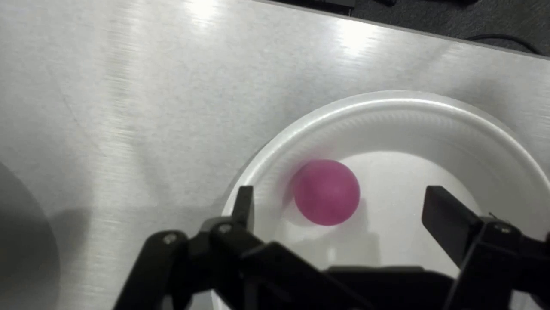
**In a list sorted by decreasing x-coordinate, would an object exactly at the image centre come before or after the white plate @ (x=413, y=139)?
Options: before | after**
after

**If the photo were rotated a quarter turn clockwise, would the white plate @ (x=413, y=139) end up nearer the top or bottom?
Options: top | bottom**
bottom

